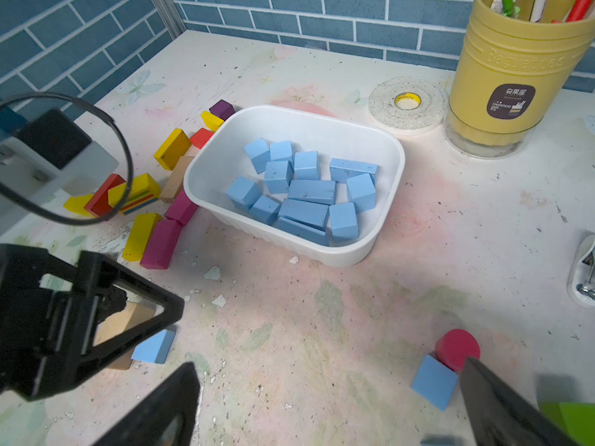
[INFO] gap fingertips the white plastic tub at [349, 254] (cm): 16.5
[INFO] the light sky-blue building blocks horizontal side vs hand: left
[INFO] L/R of the red cylinder w.r.t. gripper: right
[INFO] the light sky-blue building blocks range from camera (cm): 34.9
[INFO] range to the red cylinder (cm): 22.8
